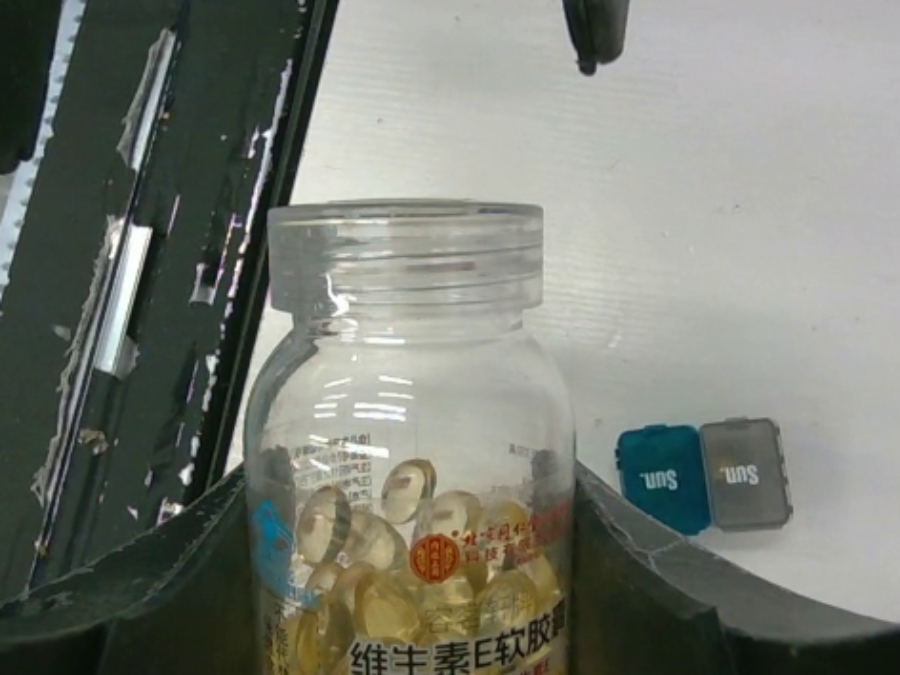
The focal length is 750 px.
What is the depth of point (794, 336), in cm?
29.1
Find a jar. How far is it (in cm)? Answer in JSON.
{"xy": [410, 429], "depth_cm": 9.4}
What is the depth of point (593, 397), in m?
0.299
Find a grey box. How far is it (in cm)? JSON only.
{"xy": [744, 462], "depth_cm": 26.5}
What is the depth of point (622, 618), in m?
0.089
